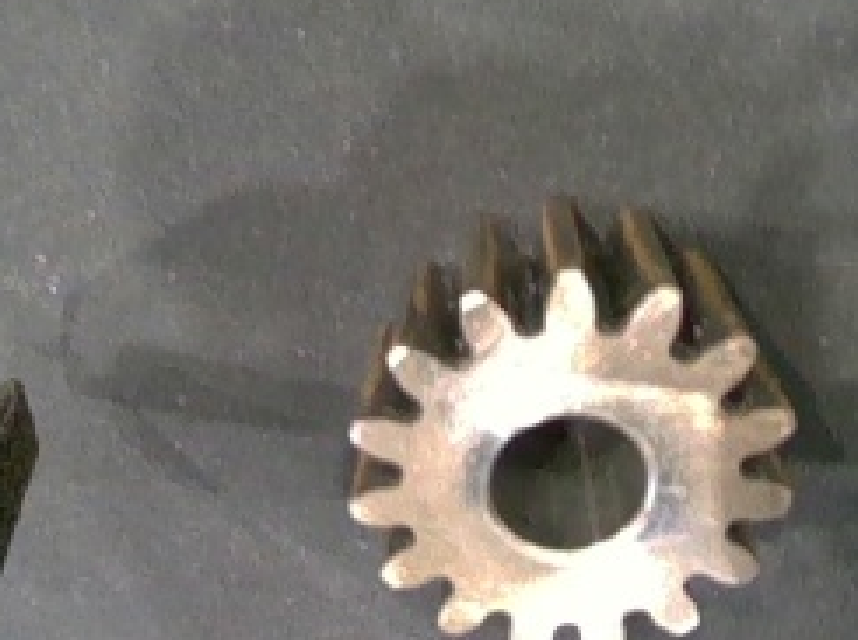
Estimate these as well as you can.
> How far is the gear at [565, 449] from where the picture was taken? Give it in inches. Format: JSON
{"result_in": 4.7}
> Judging by the image, how wide do you think the gear at [565, 449] is? Give it in inches. Format: JSON
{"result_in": 1.5}
